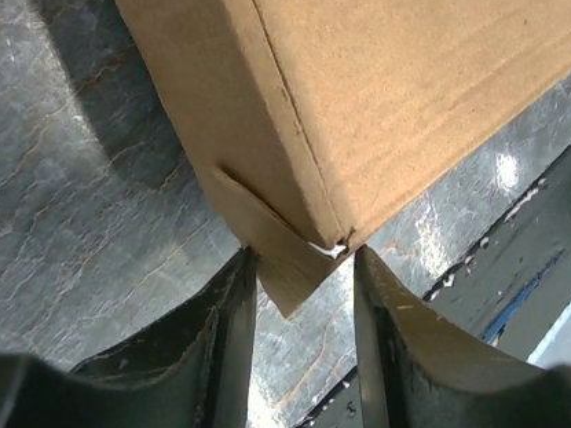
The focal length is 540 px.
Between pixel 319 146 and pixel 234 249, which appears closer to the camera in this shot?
pixel 319 146

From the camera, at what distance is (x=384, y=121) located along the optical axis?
11.6 centimetres

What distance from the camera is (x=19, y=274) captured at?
13.6cm

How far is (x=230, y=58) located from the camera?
10.0 centimetres

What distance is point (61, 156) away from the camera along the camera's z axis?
13.5 centimetres

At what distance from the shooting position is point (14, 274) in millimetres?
136

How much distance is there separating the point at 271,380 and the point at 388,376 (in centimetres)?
12.9

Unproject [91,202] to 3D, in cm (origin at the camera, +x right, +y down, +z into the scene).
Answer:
(-5.0, -0.3, 14.3)

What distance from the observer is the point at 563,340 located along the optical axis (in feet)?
1.236

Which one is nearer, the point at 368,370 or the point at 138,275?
the point at 368,370

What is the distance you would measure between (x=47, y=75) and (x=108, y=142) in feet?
0.072

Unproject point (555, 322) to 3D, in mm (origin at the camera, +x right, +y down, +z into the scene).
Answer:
(183, 74, 358)

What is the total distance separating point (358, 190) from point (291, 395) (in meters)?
0.124

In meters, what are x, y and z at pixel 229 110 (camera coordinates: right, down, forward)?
(-0.012, -0.021, 0.111)

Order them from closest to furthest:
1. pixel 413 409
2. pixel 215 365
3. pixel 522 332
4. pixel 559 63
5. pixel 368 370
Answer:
pixel 413 409 < pixel 215 365 < pixel 368 370 < pixel 559 63 < pixel 522 332

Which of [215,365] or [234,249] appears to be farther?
[234,249]

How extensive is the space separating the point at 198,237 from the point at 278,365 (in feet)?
0.216

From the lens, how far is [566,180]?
321 mm

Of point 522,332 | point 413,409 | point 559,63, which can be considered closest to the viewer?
point 413,409

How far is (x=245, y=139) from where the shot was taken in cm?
11.3

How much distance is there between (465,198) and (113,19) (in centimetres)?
18.3

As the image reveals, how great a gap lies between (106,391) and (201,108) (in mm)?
86

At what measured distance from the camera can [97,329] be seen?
15.3 cm
